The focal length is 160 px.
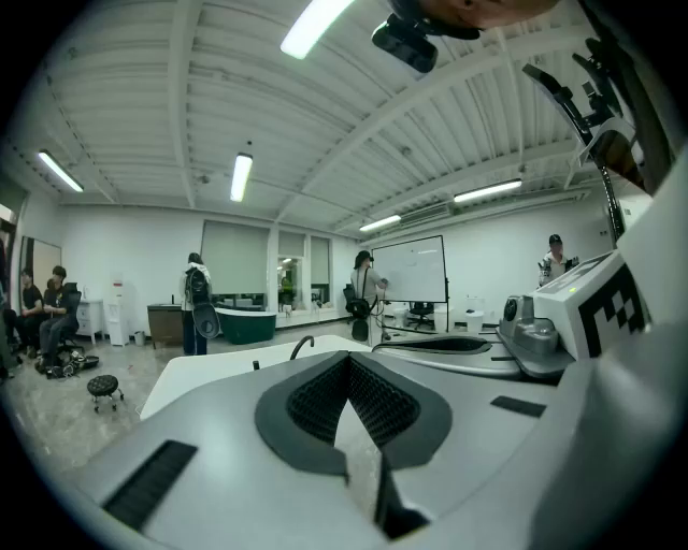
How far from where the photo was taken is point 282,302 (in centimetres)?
403.9

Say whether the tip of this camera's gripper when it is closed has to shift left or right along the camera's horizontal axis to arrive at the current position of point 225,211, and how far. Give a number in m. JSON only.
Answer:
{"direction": "left", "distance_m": 2.657}

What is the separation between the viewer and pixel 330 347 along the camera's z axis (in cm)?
151.7

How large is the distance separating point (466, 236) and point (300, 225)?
4.340 meters

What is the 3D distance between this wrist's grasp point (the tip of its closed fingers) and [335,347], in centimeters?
153.7

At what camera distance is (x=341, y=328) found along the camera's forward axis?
4226 millimetres

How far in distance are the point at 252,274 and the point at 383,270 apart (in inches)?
119.67

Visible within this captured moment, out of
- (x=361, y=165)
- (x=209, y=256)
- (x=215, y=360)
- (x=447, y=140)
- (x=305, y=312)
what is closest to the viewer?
(x=215, y=360)

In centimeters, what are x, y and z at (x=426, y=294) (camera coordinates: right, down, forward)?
(111.4, 30.1, 216.6)

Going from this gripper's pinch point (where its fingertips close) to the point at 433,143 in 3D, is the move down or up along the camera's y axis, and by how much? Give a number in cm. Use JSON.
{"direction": "up", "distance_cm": 179.4}

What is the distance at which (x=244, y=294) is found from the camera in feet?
11.390

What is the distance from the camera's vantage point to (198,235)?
2755mm

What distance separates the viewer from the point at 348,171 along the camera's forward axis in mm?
2399

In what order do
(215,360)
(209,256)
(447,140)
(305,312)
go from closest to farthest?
(215,360) < (447,140) < (209,256) < (305,312)

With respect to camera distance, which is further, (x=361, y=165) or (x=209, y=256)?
(x=209, y=256)

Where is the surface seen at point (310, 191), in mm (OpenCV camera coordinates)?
(-732, -1612, 2958)

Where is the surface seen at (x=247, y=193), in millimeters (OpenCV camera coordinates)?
(-1985, -1595, 2763)

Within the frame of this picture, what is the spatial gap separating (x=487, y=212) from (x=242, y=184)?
4.745 m

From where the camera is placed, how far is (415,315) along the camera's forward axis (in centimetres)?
406.6

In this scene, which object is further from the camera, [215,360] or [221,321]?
[221,321]

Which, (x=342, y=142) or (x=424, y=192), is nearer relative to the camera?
(x=342, y=142)

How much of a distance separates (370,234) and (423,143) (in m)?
3.823

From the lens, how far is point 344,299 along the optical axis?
523.3 cm

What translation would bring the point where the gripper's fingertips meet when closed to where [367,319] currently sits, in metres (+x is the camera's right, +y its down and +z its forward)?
(0.261, 0.577, 2.062)

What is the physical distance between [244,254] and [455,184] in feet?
15.034

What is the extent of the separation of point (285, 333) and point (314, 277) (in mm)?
1803

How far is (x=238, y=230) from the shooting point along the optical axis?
337.9 cm
